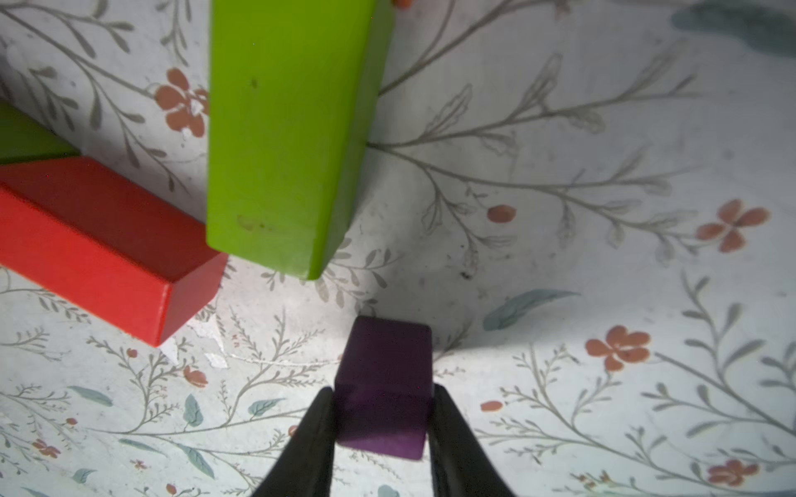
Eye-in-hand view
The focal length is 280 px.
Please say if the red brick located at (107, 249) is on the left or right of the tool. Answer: left
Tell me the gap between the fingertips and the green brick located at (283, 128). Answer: 8.5 cm
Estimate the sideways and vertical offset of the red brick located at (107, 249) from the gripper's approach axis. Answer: left 8.0 cm / up 5.1 cm
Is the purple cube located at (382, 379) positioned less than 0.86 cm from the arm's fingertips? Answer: no
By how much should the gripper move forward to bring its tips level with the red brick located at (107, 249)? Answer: 0.7 cm
